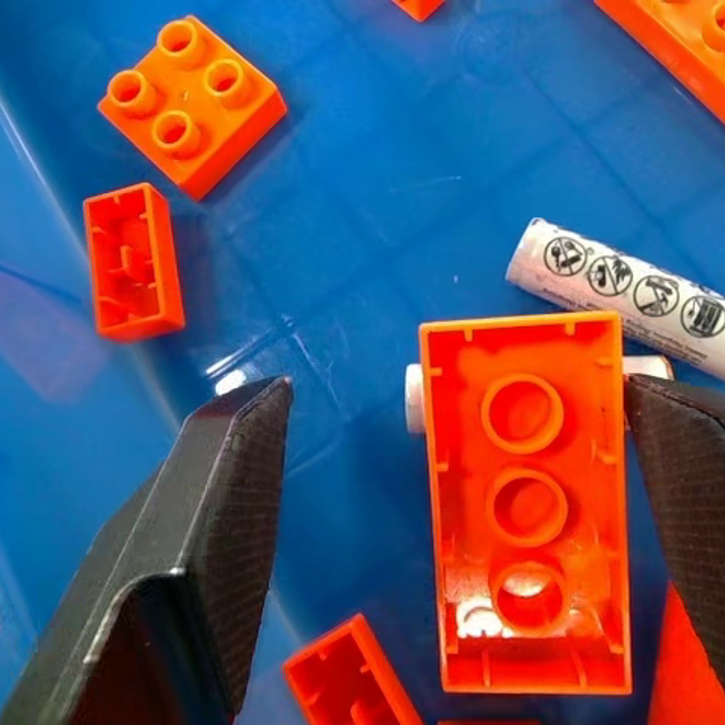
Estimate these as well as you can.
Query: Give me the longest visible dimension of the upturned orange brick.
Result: Probably 0.06 meters.
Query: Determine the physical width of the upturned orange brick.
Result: Looks like 0.03 meters.
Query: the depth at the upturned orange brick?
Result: Close to 0.10 meters.
